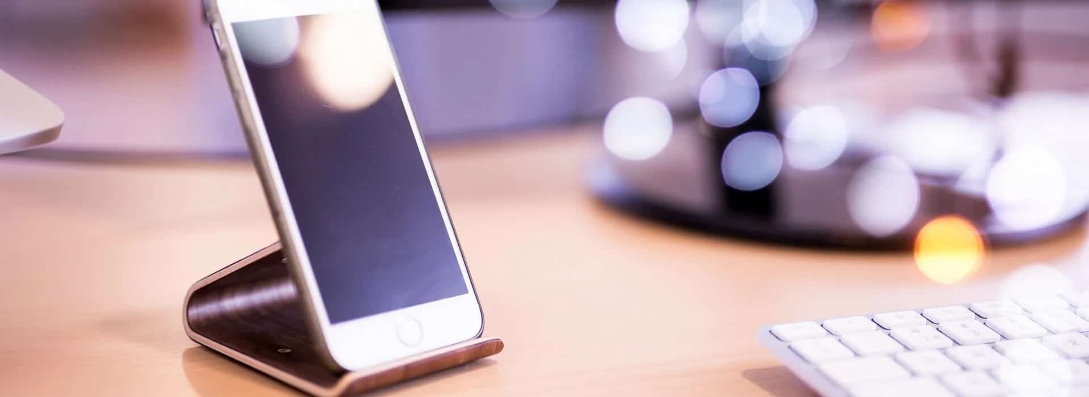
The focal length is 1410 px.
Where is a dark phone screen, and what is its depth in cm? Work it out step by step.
Position in the image: (350, 162)
Edges: (293, 18), (404, 305)
Span in pixels = √((404 − 293)² + (305 − 18)²) = 308 px
Real span ≈ 10.0 cm
Distance = focal length × real span ÷ span in pixels = 1410 × 10.0 ÷ 308 = 45.8 cm
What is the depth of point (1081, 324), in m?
0.471
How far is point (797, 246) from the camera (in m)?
0.605
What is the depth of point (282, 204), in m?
0.437
